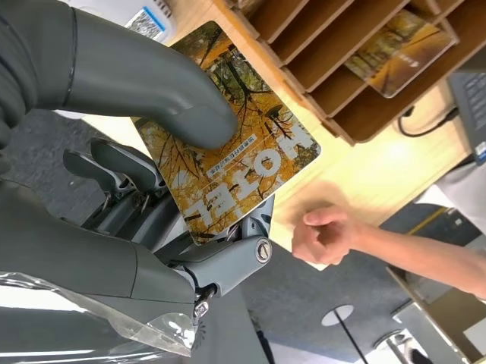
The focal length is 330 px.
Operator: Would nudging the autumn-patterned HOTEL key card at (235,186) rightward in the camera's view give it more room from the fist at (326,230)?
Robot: No.
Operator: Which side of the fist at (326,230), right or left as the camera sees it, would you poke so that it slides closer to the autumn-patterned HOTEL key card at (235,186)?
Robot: Right.
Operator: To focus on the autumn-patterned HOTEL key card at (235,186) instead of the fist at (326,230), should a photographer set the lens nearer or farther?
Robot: Nearer.
